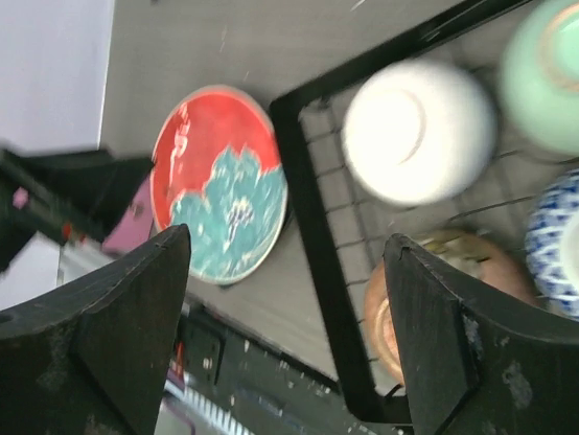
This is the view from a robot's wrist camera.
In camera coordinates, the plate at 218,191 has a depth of 52.2cm.
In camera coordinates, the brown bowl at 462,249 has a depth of 31.6cm.
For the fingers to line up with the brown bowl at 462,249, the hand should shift 12.1cm to the right.
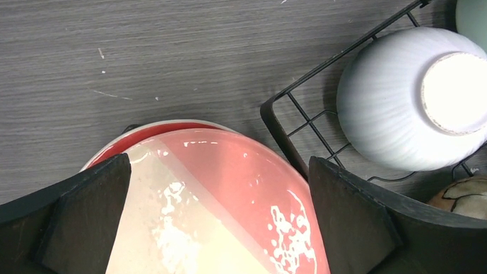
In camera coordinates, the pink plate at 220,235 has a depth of 23.8cm.
